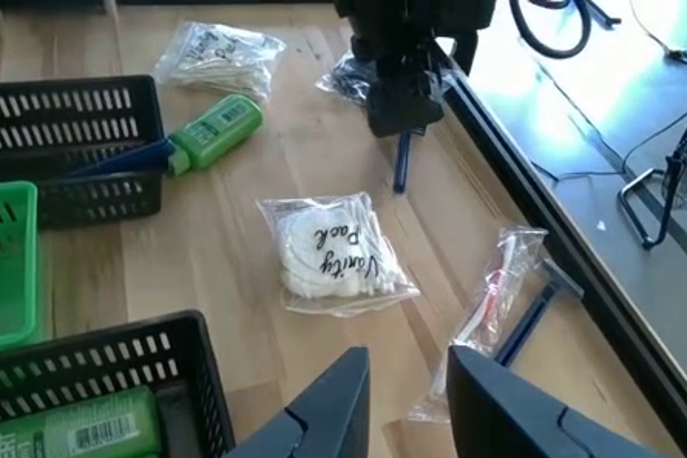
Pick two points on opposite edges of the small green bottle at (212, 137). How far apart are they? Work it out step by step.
Actual size ≈ 3.6 cm
Edges: (199, 117), (223, 153)
Size in pixels = √((223 - 199)² + (153 - 117)²) = 43 px
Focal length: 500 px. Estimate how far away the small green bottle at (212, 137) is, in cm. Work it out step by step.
Distance from the camera = focal length · actual size / size in pixels = 500 · 3.6 / 43 = 41.9 cm
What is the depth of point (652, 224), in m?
1.750
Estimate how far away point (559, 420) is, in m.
0.070
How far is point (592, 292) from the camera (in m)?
0.373
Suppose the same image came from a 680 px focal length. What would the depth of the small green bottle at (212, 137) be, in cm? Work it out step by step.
Distance from the camera = focal length · actual size / size in pixels = 680 · 3.6 / 43 = 56.9 cm
